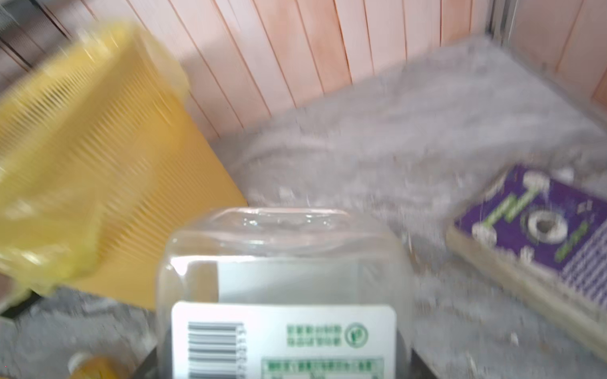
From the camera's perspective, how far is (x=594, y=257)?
0.888 ft

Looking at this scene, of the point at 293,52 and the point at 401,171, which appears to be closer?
the point at 401,171

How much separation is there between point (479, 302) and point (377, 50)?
0.471 metres

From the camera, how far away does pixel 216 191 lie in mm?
373

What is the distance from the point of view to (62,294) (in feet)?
1.705

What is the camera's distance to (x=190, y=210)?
31.2 cm

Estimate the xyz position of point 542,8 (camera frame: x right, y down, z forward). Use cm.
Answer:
(38.7, -27.8, 46.3)

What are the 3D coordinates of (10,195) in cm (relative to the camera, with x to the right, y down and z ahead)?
(-18.9, 0.3, 15.7)

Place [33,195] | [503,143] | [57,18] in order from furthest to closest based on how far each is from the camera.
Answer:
[57,18]
[503,143]
[33,195]

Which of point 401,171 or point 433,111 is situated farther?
point 433,111

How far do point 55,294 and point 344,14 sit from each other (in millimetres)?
797

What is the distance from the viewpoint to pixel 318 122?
544 millimetres

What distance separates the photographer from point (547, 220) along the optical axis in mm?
300

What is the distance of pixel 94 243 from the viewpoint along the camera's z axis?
8.52 inches

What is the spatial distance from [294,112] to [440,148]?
301 millimetres

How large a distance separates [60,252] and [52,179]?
6.0 cm

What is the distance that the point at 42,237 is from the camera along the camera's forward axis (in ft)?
0.600

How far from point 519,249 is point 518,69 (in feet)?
1.023

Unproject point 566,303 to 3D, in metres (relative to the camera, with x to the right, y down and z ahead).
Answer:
(0.227, 0.092, 0.258)

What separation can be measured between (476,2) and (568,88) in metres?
0.214

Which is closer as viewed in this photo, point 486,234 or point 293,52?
point 486,234

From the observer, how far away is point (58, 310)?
49.9cm

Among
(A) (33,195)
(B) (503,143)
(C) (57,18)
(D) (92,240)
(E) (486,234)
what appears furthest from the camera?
(C) (57,18)
